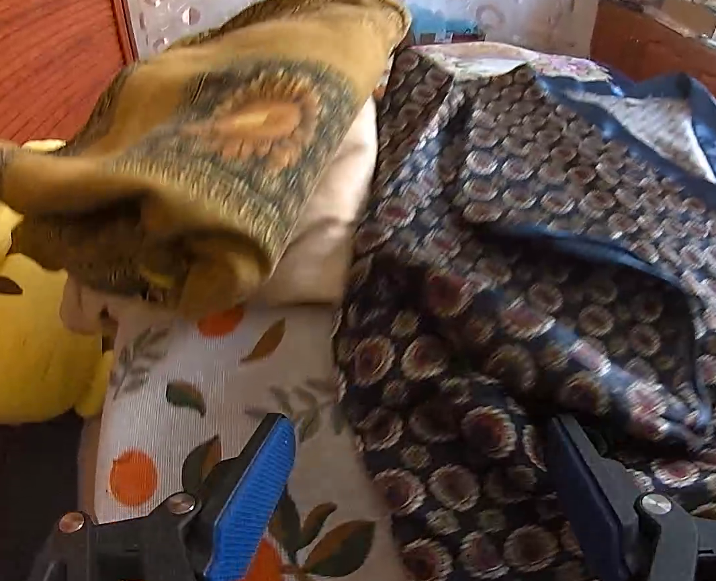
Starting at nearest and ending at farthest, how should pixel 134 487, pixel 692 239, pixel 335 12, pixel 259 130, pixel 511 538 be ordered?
1. pixel 511 538
2. pixel 134 487
3. pixel 259 130
4. pixel 692 239
5. pixel 335 12

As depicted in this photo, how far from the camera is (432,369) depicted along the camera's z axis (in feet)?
0.438

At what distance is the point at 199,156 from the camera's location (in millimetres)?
135

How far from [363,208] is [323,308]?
51 millimetres

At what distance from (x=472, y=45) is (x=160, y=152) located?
1.537 metres

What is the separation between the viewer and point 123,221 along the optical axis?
14.1 centimetres

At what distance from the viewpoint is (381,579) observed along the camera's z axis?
4.08 inches

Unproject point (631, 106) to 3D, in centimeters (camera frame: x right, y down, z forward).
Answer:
(25.4, -18.7, 30.9)

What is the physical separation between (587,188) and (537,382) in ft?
0.484

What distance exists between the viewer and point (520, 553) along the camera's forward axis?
10.0 centimetres

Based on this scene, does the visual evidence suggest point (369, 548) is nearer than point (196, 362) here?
Yes

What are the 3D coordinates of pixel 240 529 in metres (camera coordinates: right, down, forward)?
(-0.027, 0.050, 0.076)

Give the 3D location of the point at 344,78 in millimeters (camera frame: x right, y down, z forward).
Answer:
(-10, -107, 191)

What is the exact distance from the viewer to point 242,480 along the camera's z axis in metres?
0.085

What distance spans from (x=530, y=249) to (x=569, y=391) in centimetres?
8.1

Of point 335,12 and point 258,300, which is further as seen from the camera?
point 335,12

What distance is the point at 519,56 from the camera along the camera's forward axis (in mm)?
1260

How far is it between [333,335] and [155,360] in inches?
3.07

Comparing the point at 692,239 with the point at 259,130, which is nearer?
the point at 259,130

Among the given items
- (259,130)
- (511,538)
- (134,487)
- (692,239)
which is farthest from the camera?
(692,239)

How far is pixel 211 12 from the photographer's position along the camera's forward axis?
1663 mm

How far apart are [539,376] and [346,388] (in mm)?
67

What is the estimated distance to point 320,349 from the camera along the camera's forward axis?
16.1 cm
